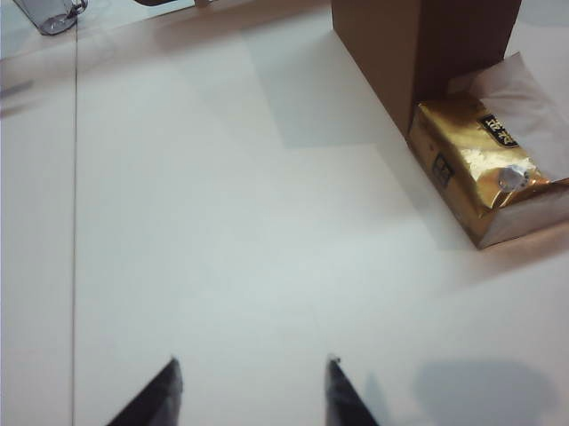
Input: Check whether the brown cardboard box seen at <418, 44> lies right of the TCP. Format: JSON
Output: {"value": true}
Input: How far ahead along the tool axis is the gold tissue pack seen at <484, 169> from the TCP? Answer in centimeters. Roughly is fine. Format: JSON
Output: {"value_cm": 24}
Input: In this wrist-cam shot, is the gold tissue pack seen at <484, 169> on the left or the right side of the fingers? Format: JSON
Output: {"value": "right"}
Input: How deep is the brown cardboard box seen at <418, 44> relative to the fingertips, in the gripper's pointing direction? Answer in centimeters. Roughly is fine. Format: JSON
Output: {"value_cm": 30}
